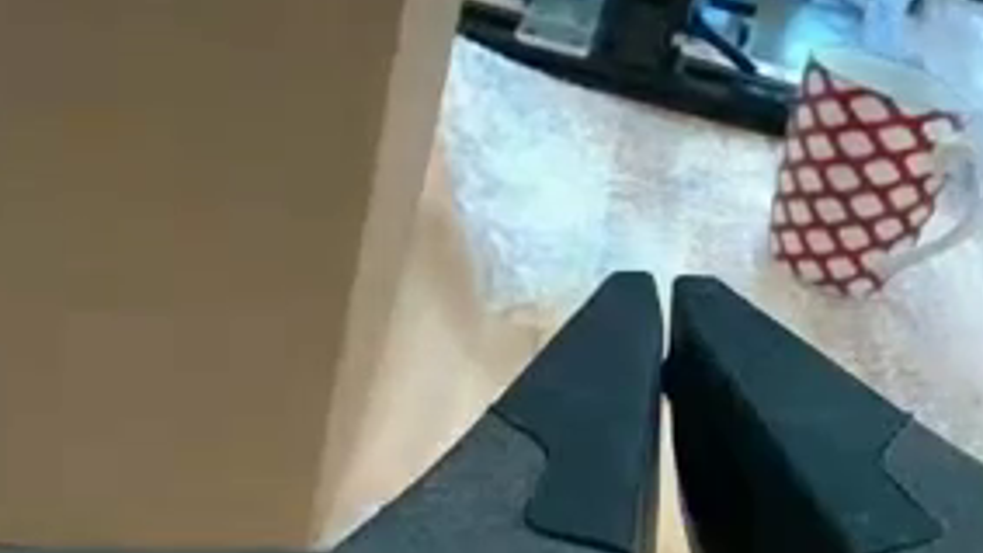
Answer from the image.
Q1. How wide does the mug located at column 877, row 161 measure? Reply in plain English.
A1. Best guess: 3.4 inches.

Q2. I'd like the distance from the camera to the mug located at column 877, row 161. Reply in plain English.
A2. Roughly 19.5 inches.

